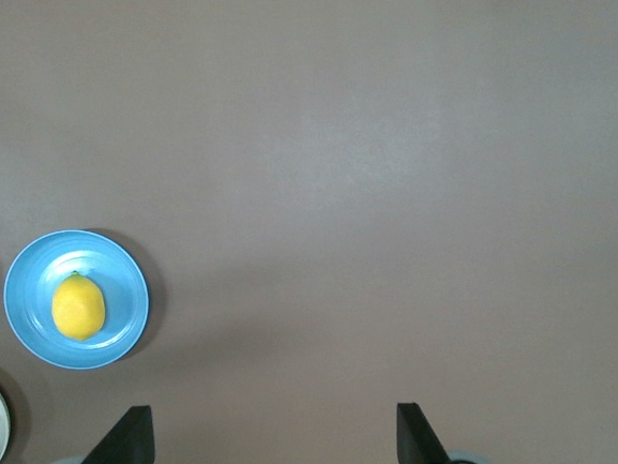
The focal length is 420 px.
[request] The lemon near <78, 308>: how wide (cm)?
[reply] Around 6.8 cm.
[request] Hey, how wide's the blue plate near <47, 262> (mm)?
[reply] Around 195 mm.
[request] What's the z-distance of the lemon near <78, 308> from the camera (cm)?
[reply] Around 53.2 cm.
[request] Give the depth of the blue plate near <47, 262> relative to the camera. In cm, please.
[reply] Around 57.5 cm.
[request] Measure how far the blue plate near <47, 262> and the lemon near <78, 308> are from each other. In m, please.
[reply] Around 0.100 m.
